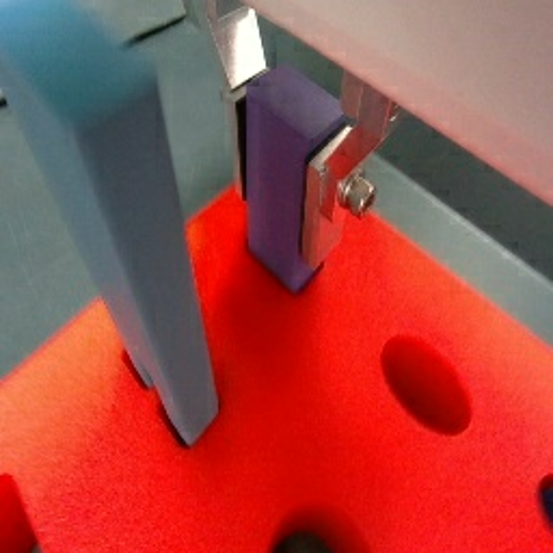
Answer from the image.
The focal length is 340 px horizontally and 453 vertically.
How long would a straight line from the spot at pixel (x=316, y=405) to the spot at pixel (x=258, y=519) be? Measure in millimetres. Leave out the unit.
37
What's the camera's distance to the spot at pixel (x=374, y=292)? Measure in millimetres. Leave out the unit.
155
So how far away from us is the spot at pixel (x=247, y=284) in this picture? Measure in millimetres. Leave out the unit.
156
What depth does the camera see the spot at pixel (x=411, y=344) at? Measure in millimetres. Leave out the unit.
150
How far back from the lens is the spot at pixel (x=258, y=519)? Measure in millimetres. Leave out the unit.
111
Order the spot at pixel (x=158, y=204) and the spot at pixel (x=541, y=359) by distance to the camera: which is closest?
spot at pixel (x=158, y=204)
